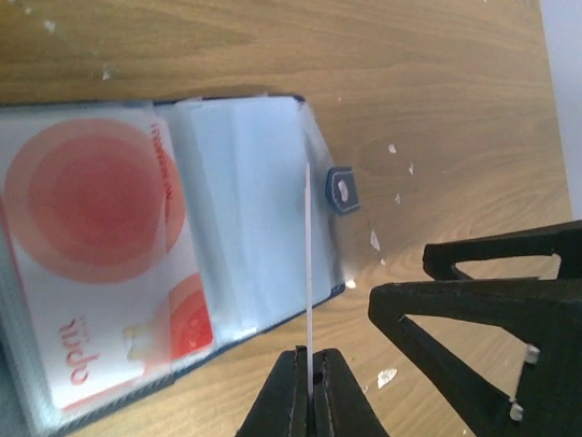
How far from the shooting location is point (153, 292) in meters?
0.146

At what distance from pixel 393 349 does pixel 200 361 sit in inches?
5.15

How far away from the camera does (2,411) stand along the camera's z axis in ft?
0.397

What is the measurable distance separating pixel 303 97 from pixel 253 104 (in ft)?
0.154

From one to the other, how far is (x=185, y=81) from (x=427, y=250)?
0.137 m

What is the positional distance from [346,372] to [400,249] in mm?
193

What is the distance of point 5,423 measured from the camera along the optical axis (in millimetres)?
122

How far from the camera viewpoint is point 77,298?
131 mm

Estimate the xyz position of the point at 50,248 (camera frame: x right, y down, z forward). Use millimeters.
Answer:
(-71, 9, 127)

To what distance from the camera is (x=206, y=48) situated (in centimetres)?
18.3

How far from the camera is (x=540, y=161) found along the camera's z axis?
439 millimetres

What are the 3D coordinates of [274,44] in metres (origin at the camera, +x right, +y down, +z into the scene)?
(-0.008, -0.085, 0.209)

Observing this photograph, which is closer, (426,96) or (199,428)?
(199,428)

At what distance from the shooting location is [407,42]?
287mm

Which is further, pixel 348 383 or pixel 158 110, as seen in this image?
pixel 158 110

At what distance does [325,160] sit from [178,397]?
12.1cm

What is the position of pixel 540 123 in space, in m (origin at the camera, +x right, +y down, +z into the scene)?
(0.273, -0.104, 0.448)

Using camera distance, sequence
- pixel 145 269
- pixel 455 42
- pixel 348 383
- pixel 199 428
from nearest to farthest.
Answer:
1. pixel 348 383
2. pixel 145 269
3. pixel 199 428
4. pixel 455 42

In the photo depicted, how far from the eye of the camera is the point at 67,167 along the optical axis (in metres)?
0.133

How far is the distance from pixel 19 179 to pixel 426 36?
0.920 feet

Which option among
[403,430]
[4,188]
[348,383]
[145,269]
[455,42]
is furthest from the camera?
[455,42]

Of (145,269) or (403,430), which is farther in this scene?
(403,430)

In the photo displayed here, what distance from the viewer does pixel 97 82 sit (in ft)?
0.502
